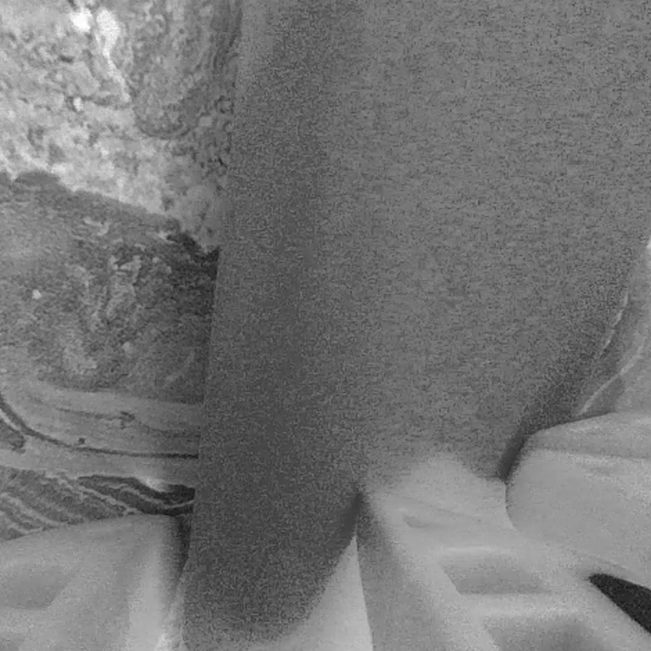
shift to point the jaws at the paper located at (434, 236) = Right 26 millimeters and up 49 millimeters.
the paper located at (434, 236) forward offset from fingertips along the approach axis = 7 millimeters.
